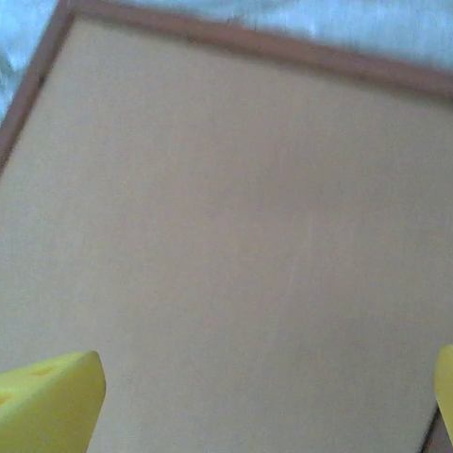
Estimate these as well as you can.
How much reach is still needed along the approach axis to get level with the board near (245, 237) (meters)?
Looks like 0.118 meters.

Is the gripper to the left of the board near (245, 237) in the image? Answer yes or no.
No.

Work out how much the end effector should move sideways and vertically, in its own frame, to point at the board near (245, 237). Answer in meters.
Move the gripper 0.011 meters left and 0.023 meters down.

